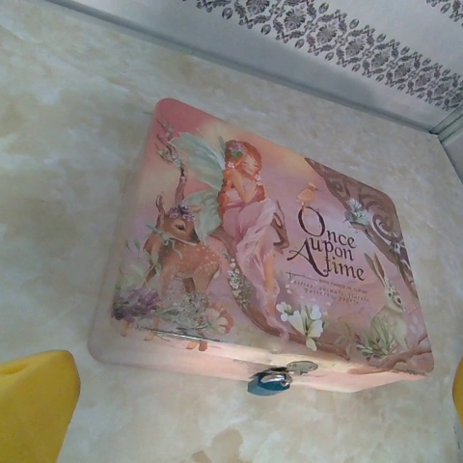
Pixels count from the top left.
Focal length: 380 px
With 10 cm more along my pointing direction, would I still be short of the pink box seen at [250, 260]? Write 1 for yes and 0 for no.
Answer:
1
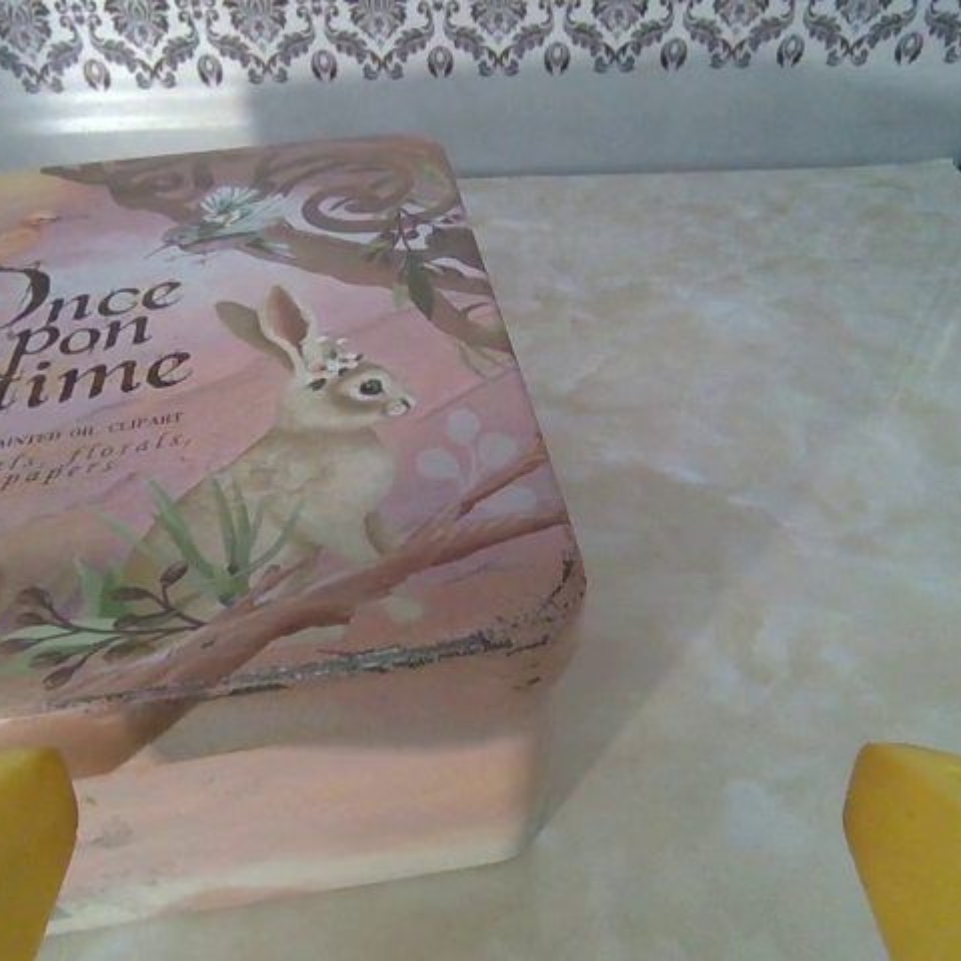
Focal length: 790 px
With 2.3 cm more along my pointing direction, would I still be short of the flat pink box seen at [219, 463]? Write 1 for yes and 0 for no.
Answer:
1
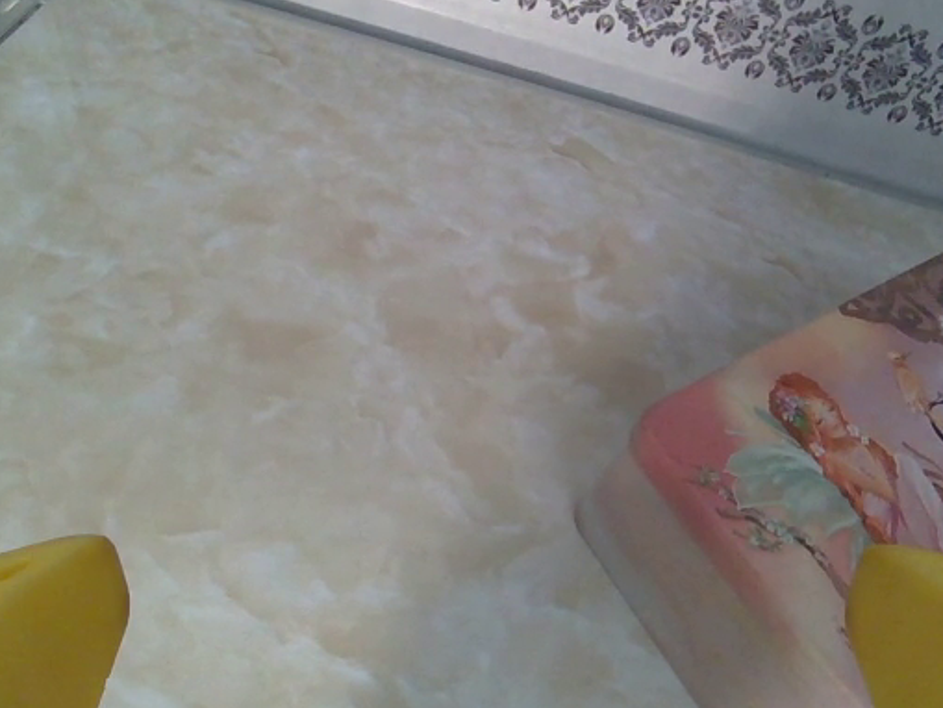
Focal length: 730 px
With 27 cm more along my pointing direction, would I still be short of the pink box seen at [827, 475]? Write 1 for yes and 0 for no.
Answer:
0
